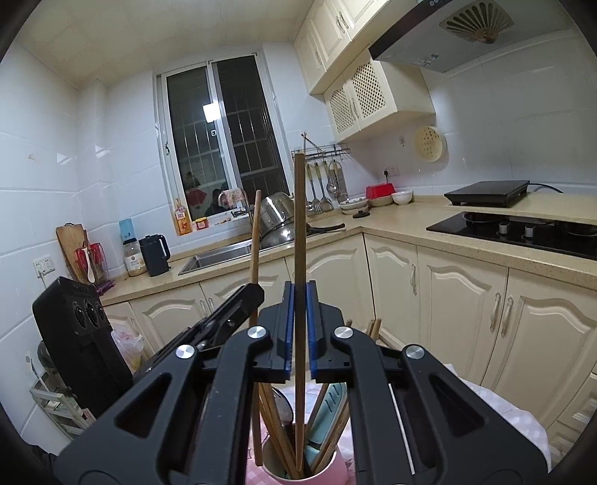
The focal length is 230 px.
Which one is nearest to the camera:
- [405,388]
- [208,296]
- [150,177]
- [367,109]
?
[405,388]

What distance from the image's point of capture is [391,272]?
101.2cm

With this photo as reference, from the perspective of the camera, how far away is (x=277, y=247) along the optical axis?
113.5 centimetres

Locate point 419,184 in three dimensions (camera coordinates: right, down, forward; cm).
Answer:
(80.3, -30.8, 139.8)

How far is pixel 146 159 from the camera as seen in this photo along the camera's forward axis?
51.76 inches

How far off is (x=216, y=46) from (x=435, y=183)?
196.7 cm

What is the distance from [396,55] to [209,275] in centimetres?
129.9

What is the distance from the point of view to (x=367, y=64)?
1009 mm

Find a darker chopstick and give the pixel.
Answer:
(299, 224)

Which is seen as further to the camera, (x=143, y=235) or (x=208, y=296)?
(x=143, y=235)

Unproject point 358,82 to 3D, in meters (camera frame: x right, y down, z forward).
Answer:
(0.347, -0.894, 1.162)

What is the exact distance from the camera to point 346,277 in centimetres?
119.5

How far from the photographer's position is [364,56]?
100.0 cm

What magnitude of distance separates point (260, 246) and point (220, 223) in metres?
0.466

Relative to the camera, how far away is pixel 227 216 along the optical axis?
62.79 inches

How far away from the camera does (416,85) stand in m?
0.984

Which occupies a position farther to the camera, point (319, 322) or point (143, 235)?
point (143, 235)

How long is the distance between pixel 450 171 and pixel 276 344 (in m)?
1.400
